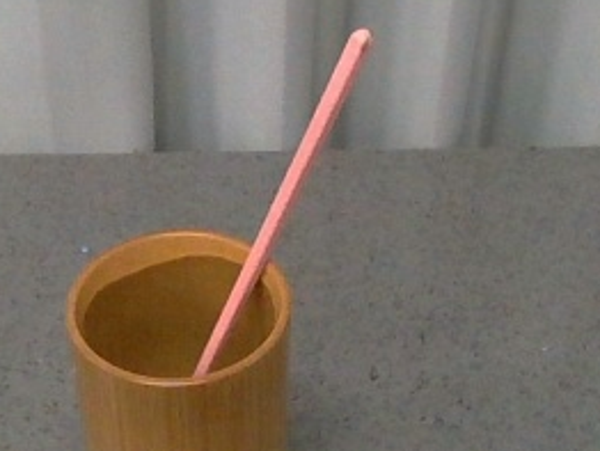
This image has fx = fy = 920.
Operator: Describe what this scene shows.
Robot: A round brown container with a wood-like look stands on a speckled grey surface. A single thin pink stick leans inside it, with its upper end pointing up and to the right. Behind the surface is a pale backdrop with vertical folds or ridges.
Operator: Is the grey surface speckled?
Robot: Yes, the grey surface has small speckles on it.
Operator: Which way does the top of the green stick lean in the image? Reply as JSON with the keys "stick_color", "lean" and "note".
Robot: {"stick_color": "pink", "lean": "right", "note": "The stick is pink, not green."}
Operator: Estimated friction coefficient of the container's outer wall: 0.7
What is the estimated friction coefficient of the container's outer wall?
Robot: The estimated friction coefficient of the container's outer wall is 0.7.
Operator: How far back from the lens is the spot at pixel (376, 10) (millimetres)? A rough figure will do.
Robot: 643 millimeters
Operator: What's the camera's distance to the holder @ (184, 424) (millimetres)? A rough figure will do.
Robot: 315 millimeters
